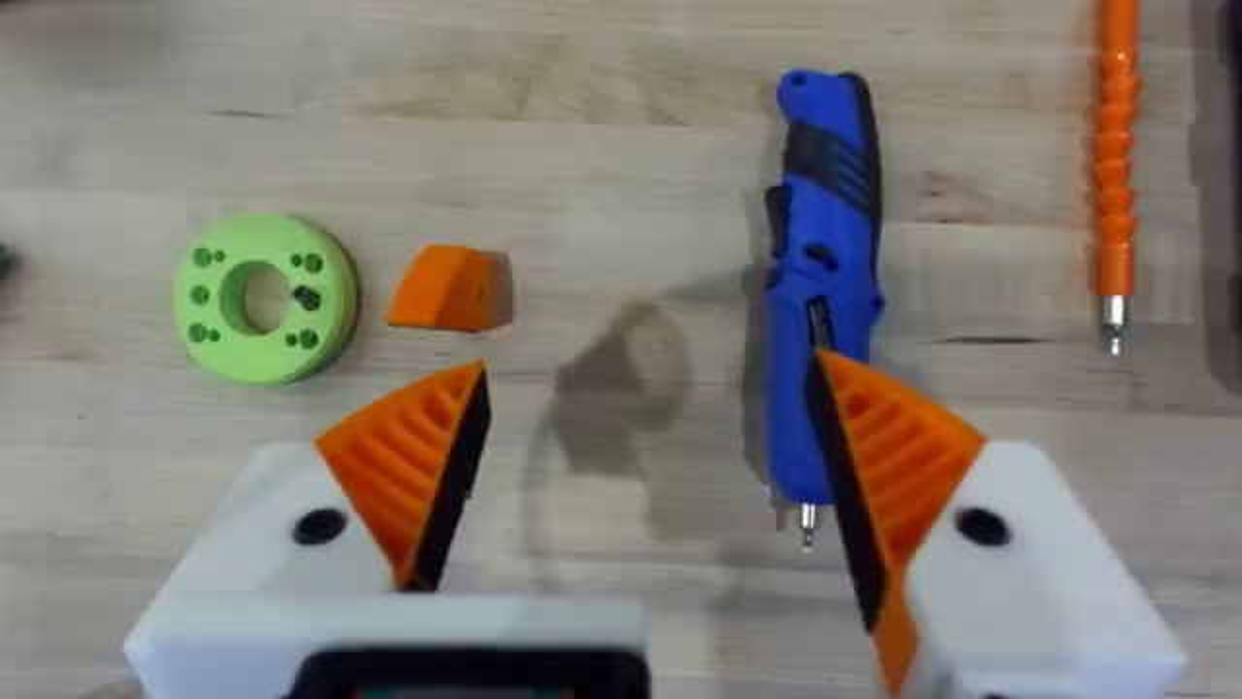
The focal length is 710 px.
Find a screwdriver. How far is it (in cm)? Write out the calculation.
Location: (825, 200)
Edges: (770, 310), (882, 309)
Apparent span = √((882 − 770)² + (310 − 309)²) = 112 px
Real span ≈ 5.4 cm
Distance = focal length × real span / apparent span = 710 × 5.4 / 112 = 34.2 cm
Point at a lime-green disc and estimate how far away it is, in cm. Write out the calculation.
Location: (253, 241)
Edges: (175, 299), (356, 299)
Apparent span = 356 − 175 = 181 px
Real span ≈ 9.0 cm
Distance = focal length × real span / apparent span = 710 × 9.0 / 181 = 35.3 cm
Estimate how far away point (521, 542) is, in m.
0.372
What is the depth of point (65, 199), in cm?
38.3
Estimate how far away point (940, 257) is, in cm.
36.5
